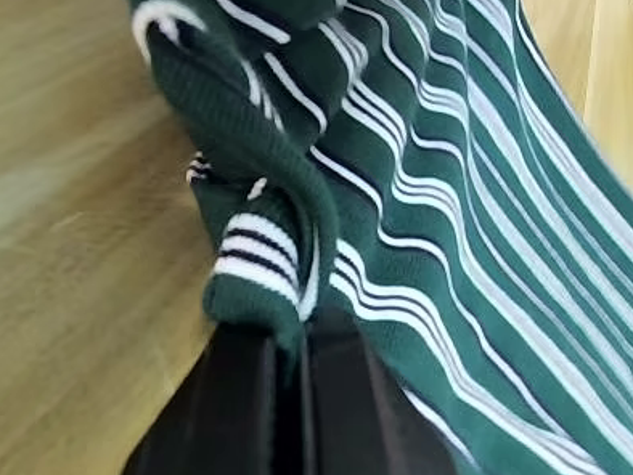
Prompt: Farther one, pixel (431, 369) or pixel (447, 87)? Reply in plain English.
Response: Pixel (447, 87) lies farther out.

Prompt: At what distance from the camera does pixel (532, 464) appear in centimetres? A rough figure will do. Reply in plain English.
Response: Maybe 14 cm.

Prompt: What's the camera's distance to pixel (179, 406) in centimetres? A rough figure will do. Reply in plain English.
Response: I'd say 7 cm.

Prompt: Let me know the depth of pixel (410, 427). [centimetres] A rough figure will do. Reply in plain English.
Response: 6 cm from the camera.

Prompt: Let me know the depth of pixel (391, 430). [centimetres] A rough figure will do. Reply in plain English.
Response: Close to 6 cm.

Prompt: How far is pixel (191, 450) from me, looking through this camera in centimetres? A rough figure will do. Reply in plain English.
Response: The camera is 6 cm from pixel (191, 450).

